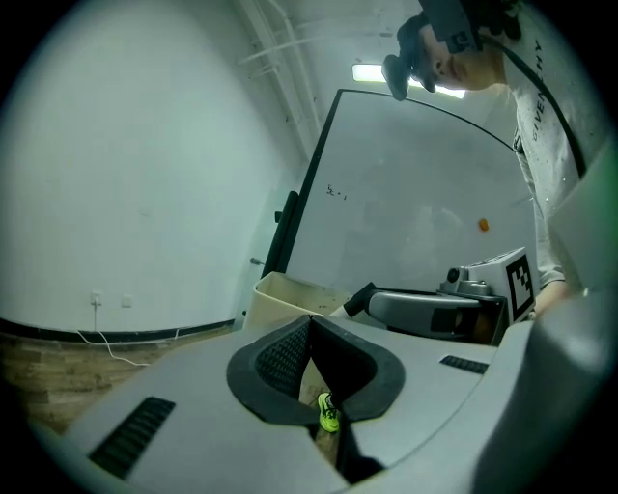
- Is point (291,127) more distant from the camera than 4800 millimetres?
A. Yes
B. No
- B.
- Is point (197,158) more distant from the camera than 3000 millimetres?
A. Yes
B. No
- B.
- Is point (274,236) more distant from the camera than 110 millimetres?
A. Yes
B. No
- A.
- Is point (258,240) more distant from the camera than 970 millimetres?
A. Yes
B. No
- A.
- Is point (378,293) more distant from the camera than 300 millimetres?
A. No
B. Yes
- A.
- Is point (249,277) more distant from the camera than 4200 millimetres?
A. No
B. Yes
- A.
